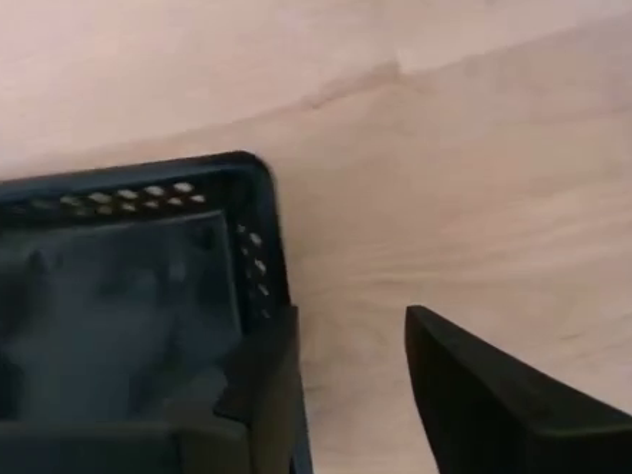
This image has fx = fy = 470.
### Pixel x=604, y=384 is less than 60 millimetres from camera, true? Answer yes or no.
no

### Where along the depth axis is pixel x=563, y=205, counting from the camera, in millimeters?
153

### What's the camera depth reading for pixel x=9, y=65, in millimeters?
148

